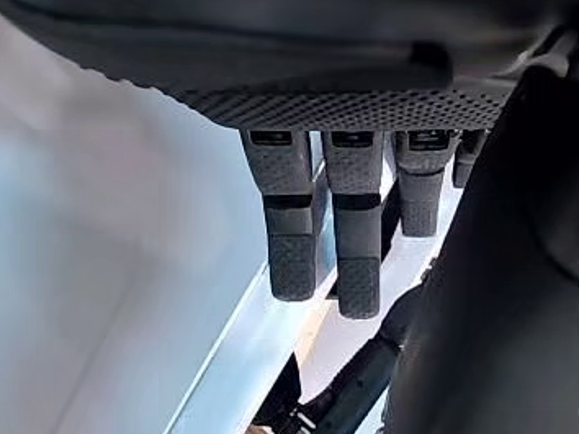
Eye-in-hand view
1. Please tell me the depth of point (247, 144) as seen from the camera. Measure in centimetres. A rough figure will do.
12
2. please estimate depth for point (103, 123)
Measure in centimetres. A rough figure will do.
20
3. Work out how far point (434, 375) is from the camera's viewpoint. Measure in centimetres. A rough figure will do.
6
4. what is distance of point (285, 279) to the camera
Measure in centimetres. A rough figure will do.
15
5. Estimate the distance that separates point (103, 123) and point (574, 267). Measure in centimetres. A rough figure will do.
18
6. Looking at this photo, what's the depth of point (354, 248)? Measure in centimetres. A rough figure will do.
15
